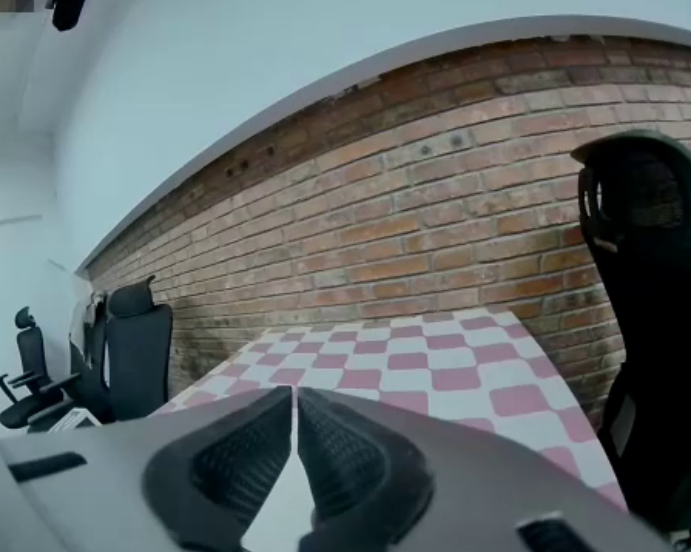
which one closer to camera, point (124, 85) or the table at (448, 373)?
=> It's the table at (448, 373).
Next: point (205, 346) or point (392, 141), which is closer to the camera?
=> point (392, 141)
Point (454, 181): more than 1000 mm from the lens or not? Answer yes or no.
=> No.
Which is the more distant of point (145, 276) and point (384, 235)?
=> Point (145, 276) is farther.
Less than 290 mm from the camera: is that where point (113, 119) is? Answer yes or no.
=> No.
